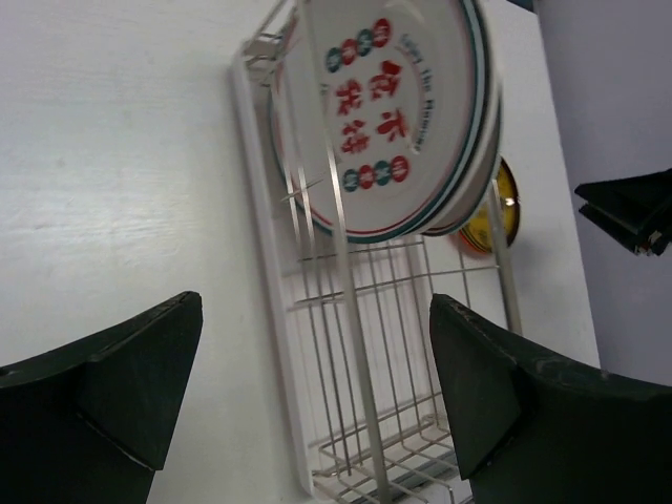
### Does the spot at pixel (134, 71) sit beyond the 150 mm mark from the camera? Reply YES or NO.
YES

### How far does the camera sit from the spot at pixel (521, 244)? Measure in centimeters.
63.4 cm

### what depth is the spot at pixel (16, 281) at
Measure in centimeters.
28.6 cm

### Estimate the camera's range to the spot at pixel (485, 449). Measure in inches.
3.7 in

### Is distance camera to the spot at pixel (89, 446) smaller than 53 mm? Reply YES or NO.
NO

